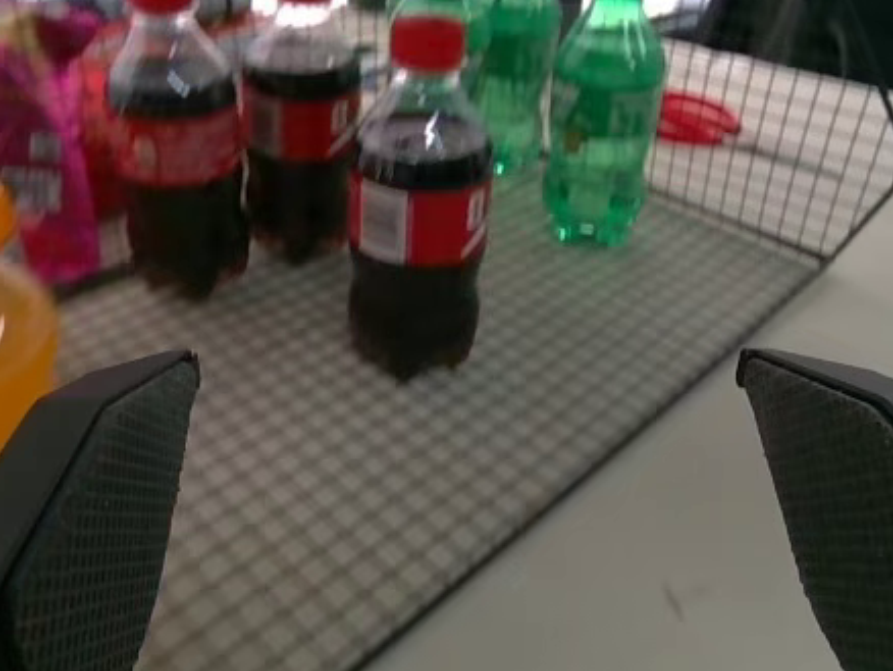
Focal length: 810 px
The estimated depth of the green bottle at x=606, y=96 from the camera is 42.4 centimetres.
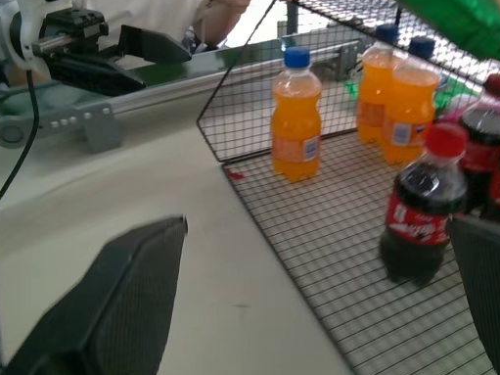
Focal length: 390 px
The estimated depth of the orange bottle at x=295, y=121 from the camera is 45.0 centimetres.
